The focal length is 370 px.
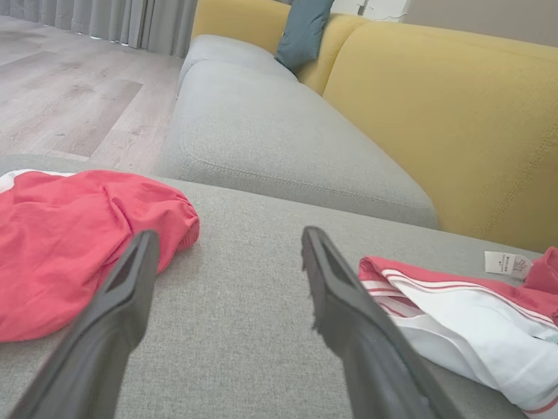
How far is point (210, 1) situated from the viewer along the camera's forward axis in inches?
99.34

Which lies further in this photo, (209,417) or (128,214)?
(128,214)

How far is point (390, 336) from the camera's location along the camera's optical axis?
0.073 metres

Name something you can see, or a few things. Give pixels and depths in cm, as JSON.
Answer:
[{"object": "jersey", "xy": [467, 312], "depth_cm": 29.1}]

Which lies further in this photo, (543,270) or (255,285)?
(543,270)

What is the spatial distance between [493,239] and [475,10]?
100.2 centimetres

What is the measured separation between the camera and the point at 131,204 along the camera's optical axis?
27.3 centimetres

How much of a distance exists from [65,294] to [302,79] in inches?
73.75

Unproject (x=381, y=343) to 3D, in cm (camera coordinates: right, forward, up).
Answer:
(1.9, 7.2, -2.5)

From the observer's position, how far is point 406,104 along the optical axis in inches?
41.04

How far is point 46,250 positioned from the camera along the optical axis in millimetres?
230

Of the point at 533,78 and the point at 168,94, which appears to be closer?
the point at 533,78

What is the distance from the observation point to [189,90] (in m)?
1.042

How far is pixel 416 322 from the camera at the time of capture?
28.9 cm

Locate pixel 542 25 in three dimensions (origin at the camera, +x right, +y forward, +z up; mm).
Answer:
(729, 1084, 512)

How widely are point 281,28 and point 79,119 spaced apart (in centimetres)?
168.8

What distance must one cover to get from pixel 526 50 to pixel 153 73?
2369mm

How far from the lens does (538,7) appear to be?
1.110 m
